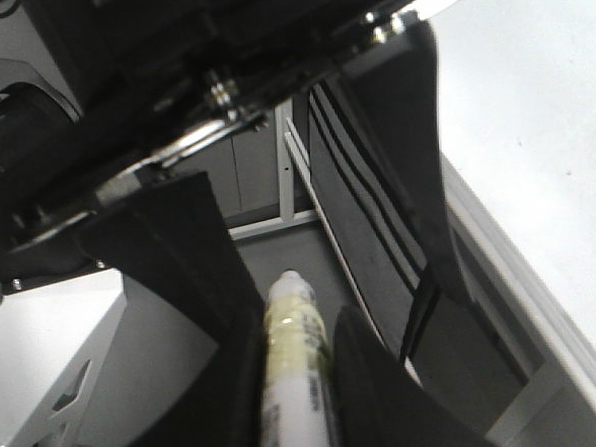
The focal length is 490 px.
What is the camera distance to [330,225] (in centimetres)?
87.0

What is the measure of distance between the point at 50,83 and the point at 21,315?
0.195 meters

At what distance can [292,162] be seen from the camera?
119.6 centimetres

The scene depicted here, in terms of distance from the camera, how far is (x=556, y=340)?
28.8 cm

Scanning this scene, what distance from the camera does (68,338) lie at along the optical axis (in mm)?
415

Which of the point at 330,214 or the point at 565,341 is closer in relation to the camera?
the point at 565,341

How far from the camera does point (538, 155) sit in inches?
12.99

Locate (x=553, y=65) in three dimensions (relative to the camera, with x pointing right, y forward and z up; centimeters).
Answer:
(17.6, 34.1, 10.9)

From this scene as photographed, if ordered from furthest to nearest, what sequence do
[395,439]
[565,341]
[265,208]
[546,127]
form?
[265,208] > [546,127] > [565,341] > [395,439]

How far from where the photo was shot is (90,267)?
434 mm

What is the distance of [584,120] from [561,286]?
0.354 ft

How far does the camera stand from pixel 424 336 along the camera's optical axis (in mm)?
610

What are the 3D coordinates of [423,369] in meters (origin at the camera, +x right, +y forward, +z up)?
(0.159, 0.638, -0.185)

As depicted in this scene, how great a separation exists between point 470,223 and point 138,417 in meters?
0.999

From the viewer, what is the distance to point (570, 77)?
331mm

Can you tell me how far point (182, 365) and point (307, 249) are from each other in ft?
1.451

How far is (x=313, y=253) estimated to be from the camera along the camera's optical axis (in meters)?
1.373

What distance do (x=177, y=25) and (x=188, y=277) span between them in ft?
0.199

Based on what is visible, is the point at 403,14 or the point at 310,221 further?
the point at 310,221

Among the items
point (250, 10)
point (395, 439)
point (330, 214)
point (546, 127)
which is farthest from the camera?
point (330, 214)

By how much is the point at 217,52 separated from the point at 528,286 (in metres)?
0.265

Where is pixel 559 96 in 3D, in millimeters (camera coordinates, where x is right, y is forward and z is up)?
(174, 333, 85)

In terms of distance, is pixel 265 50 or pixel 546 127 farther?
pixel 546 127
